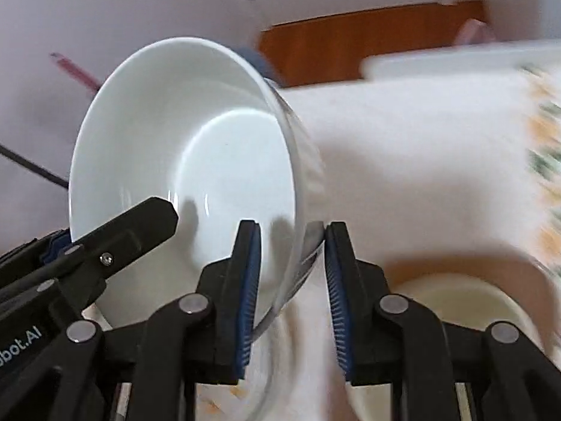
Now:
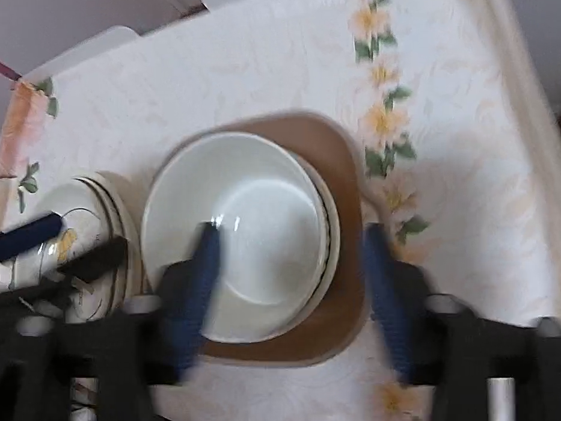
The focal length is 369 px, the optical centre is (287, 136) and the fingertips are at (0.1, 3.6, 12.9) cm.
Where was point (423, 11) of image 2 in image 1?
out of view
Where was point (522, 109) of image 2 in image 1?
out of view
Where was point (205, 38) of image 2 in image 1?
[363, 109]
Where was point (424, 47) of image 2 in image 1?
out of view
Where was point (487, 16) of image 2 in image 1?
out of view
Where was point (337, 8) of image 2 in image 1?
[509, 108]
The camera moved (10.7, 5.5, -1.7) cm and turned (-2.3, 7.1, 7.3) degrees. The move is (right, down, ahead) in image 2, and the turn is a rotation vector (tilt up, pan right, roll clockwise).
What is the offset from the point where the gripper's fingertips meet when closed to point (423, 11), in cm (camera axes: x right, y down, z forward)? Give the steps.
In image 1: out of view, so can't triangulate
Estimated depth: about 26.7 cm
Right of the camera: about 10.7 cm
Down from the camera: about -9.9 cm
Offset = (right, down, depth) - fingertips = (10.7, -9.9, 26.7) - (0.1, 3.6, 12.9) = (10.6, -13.5, 13.8) cm
Is that point where the fingertips would close? no
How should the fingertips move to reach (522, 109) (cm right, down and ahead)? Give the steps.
In image 1: out of view, so can't triangulate
Estimated depth: about 19.5 cm
Right of the camera: about 14.6 cm
Down from the camera: about -1.6 cm
Offset = (right, down, depth) - fingertips = (14.6, -1.6, 19.5) - (0.1, 3.6, 12.9) = (14.5, -5.2, 6.6) cm
Is that point where the fingertips would close? no
